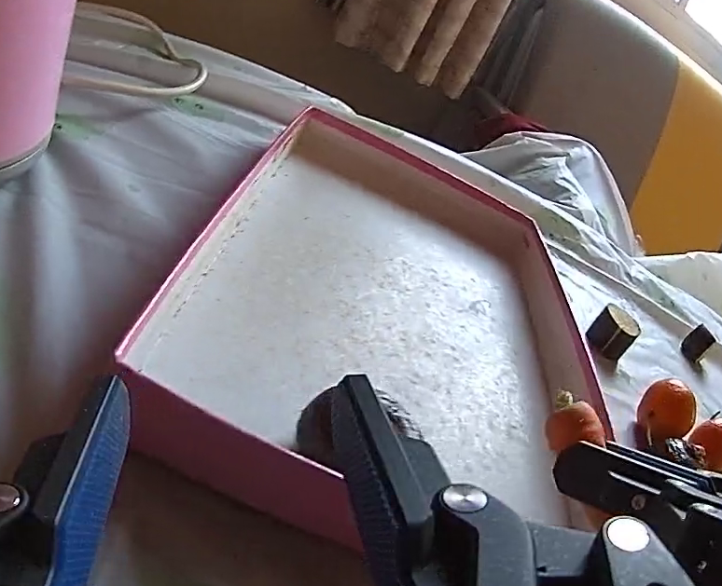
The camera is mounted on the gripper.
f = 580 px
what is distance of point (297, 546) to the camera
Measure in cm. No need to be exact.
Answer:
15 cm
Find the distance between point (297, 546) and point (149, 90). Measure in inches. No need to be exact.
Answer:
11 in
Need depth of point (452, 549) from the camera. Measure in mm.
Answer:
76 mm
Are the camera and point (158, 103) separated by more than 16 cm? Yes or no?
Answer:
yes
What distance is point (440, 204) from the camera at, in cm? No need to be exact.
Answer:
41 cm
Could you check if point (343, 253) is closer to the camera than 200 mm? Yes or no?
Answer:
no
